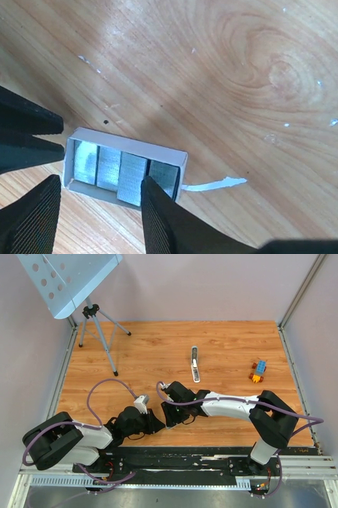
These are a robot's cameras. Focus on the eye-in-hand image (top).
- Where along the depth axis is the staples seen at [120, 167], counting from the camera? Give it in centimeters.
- About 15.4 cm
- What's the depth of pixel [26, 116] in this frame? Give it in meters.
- About 0.140 m
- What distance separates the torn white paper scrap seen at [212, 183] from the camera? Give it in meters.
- About 0.159 m
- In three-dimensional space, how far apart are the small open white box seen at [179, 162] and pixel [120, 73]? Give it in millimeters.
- About 47 mm
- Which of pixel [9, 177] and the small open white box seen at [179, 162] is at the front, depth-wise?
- The small open white box seen at [179, 162]
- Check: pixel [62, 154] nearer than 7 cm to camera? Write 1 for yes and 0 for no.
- 0
